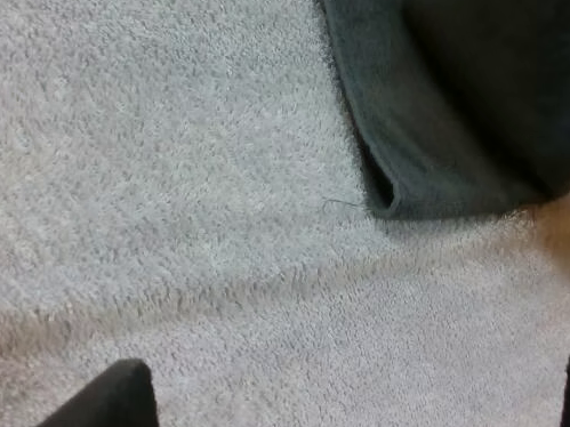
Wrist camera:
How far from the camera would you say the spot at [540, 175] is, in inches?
16.5
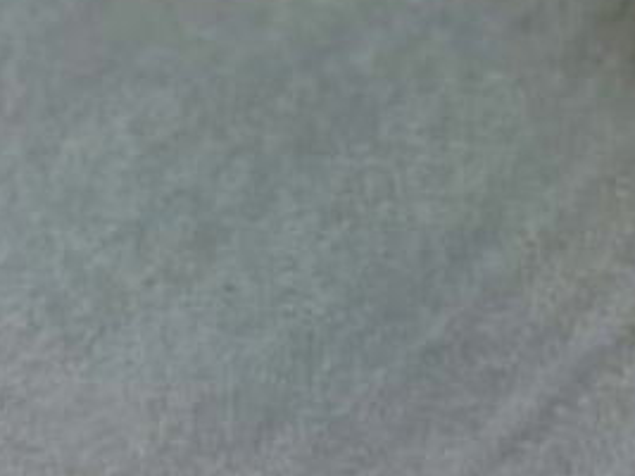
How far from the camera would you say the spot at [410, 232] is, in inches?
20.1
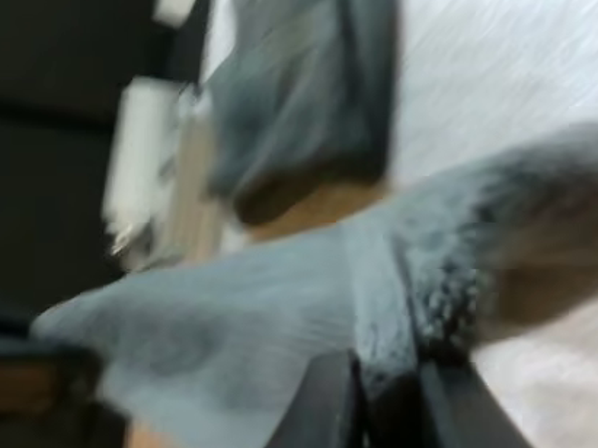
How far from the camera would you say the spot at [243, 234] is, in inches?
27.4
